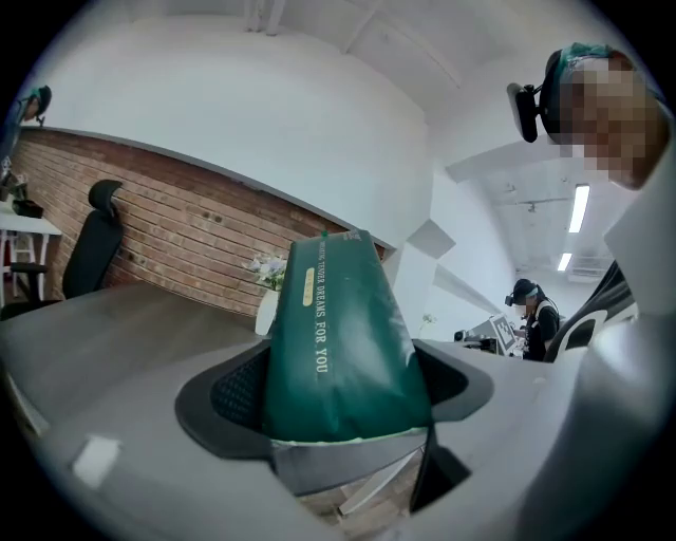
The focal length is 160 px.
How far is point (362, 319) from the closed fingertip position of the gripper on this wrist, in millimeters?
32

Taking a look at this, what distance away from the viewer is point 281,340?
85 mm

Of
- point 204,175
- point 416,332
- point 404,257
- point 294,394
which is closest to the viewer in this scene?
point 294,394

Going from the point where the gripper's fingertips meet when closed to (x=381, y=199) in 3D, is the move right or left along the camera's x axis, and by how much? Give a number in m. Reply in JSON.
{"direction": "right", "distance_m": 0.259}

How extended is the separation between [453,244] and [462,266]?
656 mm

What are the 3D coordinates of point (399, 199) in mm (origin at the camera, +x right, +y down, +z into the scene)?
(412, -472, 1003)

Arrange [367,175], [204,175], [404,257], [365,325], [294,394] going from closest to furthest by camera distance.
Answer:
[294,394], [365,325], [204,175], [367,175], [404,257]

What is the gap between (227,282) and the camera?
2.363ft

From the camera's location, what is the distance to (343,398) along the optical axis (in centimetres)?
6.3

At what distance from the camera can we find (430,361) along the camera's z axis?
6.8 centimetres

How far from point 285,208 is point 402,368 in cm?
90.6

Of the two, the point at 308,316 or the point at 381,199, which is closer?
the point at 308,316

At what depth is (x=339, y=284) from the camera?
4.01 inches

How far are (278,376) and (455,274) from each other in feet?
5.748

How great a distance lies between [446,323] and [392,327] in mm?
2024

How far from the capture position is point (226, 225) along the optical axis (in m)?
0.699

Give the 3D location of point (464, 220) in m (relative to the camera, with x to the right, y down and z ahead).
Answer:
(1.341, -0.514, 1.420)

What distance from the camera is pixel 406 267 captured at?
1.004 meters

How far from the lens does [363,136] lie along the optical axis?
86.0cm

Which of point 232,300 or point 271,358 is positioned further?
point 232,300

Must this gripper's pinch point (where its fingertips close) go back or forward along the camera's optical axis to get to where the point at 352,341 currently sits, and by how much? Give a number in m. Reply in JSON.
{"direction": "back", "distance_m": 0.028}

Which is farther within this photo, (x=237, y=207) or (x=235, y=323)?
(x=237, y=207)

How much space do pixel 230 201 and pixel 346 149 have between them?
0.715 m

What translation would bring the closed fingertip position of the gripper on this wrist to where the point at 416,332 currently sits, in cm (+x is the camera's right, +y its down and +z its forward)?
(58.4, 44.1, 99.3)

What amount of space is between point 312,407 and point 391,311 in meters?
0.068

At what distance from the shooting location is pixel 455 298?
5.449 ft

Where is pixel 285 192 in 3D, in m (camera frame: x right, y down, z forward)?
(-0.257, -0.360, 0.699)
